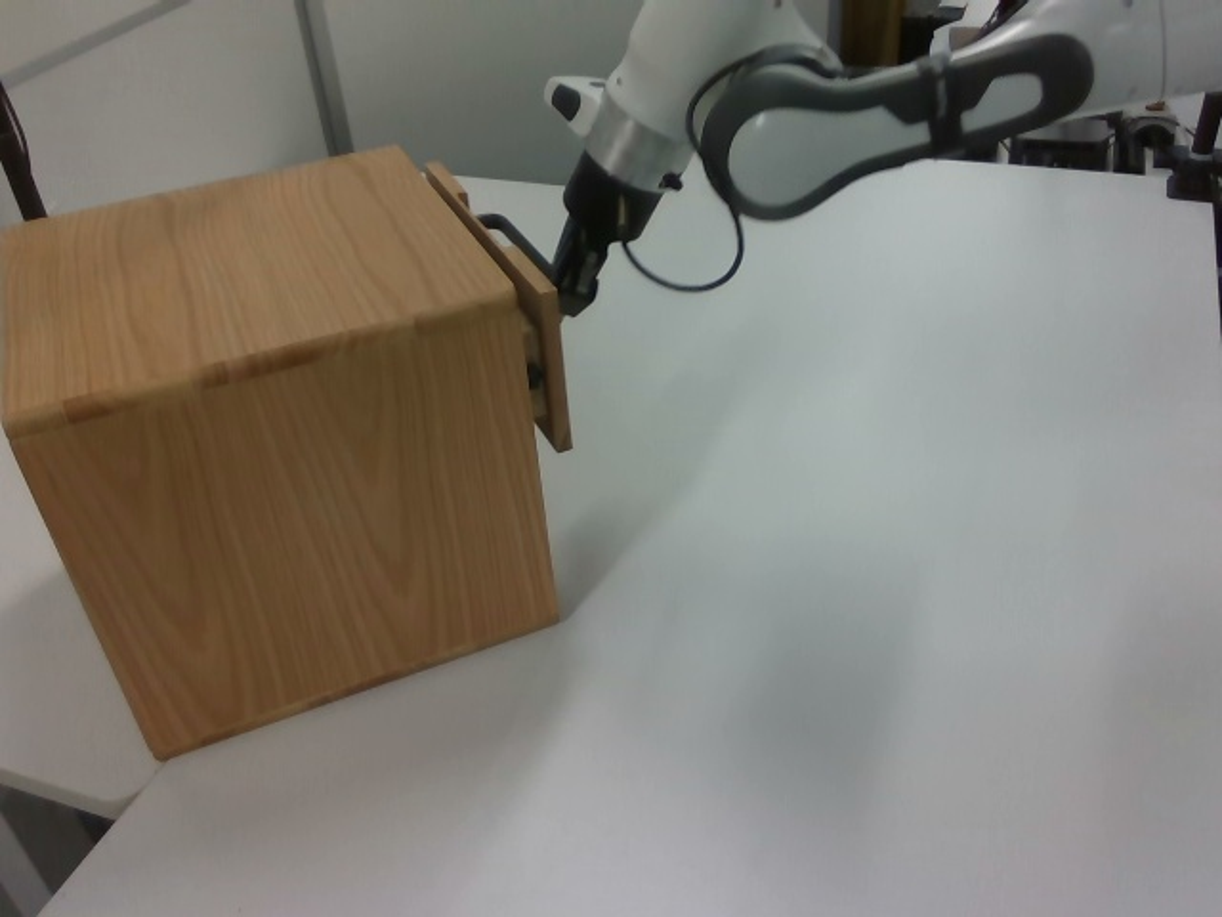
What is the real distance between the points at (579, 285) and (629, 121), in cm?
14.0
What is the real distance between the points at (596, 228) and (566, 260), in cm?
5.3
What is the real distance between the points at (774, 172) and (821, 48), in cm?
14.3
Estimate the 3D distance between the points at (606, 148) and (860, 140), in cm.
21.2
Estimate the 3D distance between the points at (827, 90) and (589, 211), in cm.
23.3
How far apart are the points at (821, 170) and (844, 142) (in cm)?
2.4
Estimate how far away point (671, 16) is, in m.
0.84
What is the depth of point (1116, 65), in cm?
77.8
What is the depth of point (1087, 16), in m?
0.77
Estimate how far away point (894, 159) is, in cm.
79.8
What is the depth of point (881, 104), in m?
0.78
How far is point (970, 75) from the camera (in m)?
0.77
